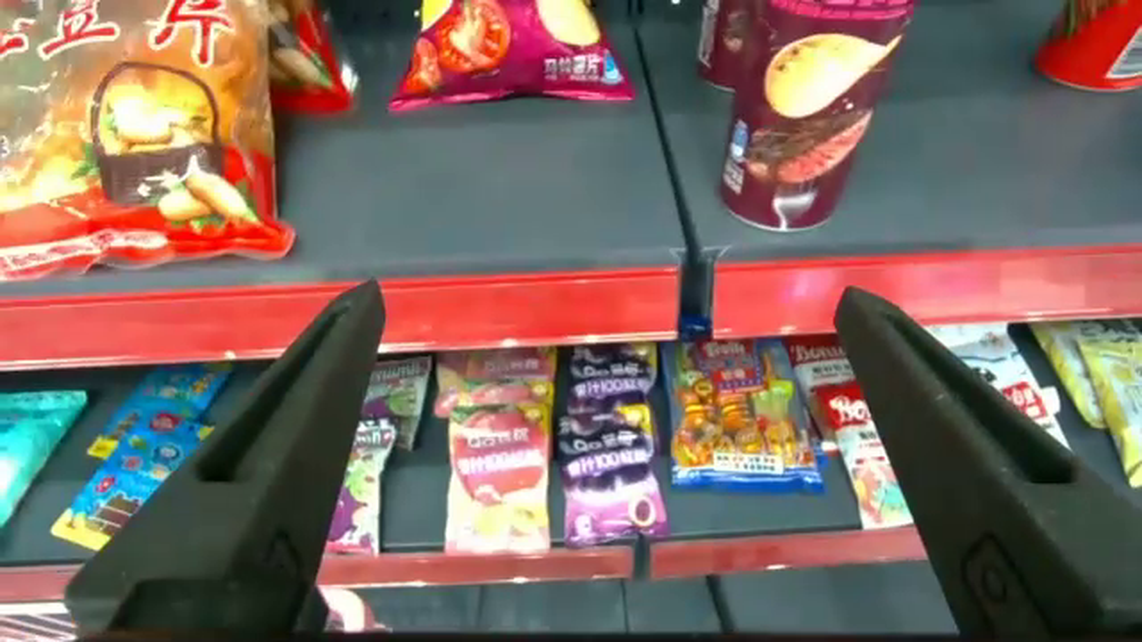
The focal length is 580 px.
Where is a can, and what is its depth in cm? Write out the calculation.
Pixel: (823, 43)
Endpoints: (736, 97), (870, 119)
Size in pixels = √((870 - 736)² + (119 - 97)²) = 136 px
True size ≈ 6.1 cm
Depth = focal length · true size / size in pixels = 580 · 6.1 / 136 = 26.0 cm
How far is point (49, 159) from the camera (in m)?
0.29
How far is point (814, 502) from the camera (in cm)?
63.4
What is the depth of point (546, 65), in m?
0.38
